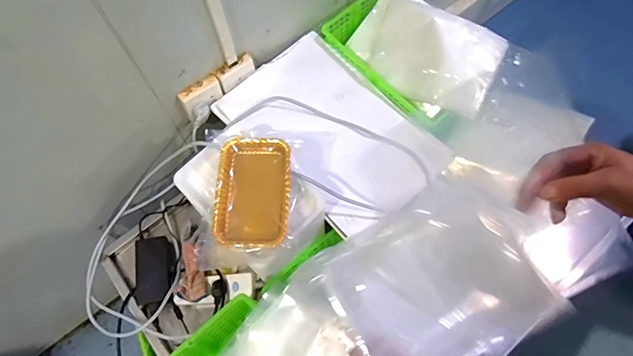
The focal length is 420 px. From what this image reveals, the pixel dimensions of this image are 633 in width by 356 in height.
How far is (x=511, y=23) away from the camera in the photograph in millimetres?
1902

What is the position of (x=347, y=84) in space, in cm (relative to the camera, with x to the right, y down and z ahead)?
(6.7, -20.0, 90.3)

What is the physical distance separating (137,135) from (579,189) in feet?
2.568

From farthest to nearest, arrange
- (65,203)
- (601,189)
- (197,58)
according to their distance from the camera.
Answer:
(65,203)
(197,58)
(601,189)

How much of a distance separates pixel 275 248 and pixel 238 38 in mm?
437

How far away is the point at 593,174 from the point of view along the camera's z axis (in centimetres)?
38.7

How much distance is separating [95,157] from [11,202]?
0.653ft

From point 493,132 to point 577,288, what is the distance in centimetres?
42.3

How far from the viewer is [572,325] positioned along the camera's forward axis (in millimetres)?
1215

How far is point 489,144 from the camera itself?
33.62 inches

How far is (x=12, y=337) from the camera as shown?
3.453 feet

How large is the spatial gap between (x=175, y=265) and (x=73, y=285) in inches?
14.72

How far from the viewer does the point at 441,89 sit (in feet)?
2.783

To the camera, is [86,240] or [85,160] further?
[86,240]

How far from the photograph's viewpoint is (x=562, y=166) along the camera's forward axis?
403 mm

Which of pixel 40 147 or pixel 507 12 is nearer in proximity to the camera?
pixel 40 147

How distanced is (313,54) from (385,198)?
1.178ft

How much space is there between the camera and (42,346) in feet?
3.816

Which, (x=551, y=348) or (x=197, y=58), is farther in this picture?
(x=551, y=348)

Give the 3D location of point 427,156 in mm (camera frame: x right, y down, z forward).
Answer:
(223, -43, 841)

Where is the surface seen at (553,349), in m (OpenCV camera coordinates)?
(0.673, 0.486, 1.196)

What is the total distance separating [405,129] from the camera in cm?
85.8

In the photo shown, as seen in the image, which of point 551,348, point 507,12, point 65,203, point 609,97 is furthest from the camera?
point 507,12
